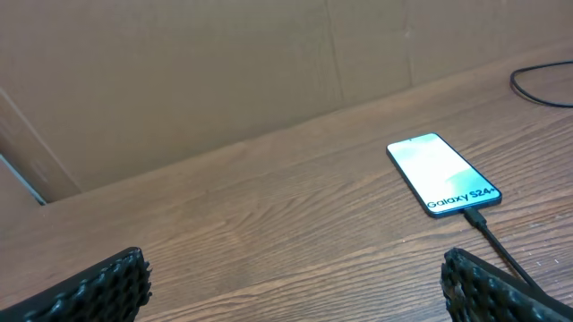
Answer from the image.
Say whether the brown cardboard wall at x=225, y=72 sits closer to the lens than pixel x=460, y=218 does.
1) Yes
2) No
2)
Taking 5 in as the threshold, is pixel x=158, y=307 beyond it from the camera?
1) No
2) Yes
2)
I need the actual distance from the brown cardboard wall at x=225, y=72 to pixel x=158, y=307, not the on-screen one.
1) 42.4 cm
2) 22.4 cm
1)
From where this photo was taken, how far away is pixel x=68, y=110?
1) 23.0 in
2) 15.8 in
1)
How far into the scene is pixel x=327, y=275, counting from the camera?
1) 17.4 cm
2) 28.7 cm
2)
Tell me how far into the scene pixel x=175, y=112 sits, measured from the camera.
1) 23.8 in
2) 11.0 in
1)
